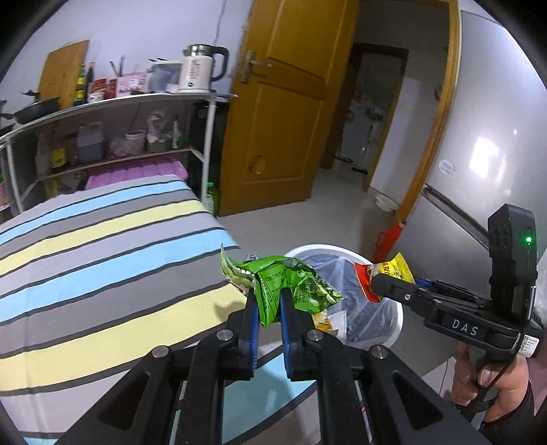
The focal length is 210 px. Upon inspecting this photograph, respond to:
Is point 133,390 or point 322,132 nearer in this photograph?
point 133,390

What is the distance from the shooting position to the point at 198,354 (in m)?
0.060

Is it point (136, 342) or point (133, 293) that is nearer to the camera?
point (136, 342)

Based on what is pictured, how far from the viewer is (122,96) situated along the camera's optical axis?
0.595 m

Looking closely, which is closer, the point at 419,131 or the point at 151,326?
the point at 151,326

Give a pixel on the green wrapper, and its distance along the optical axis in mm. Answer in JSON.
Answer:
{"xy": [287, 281], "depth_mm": 122}

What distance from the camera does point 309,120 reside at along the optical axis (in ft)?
4.007

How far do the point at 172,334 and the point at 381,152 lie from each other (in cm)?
265.2

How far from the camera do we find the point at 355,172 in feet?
10.297

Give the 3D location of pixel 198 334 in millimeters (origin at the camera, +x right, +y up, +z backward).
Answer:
(-71, -93, -181)

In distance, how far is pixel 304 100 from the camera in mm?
1093

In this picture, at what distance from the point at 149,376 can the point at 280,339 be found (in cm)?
16.6

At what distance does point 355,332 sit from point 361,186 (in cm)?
258.8

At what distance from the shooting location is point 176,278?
0.230 metres

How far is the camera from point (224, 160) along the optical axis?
1058 millimetres

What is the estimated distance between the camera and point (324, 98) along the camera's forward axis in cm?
116.3

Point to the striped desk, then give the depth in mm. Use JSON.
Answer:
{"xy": [102, 246], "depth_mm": 232}

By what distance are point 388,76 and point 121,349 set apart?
143.32 inches

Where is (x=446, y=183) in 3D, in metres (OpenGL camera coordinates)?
(0.516, 0.162, -0.440)

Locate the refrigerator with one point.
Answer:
(485, 161)
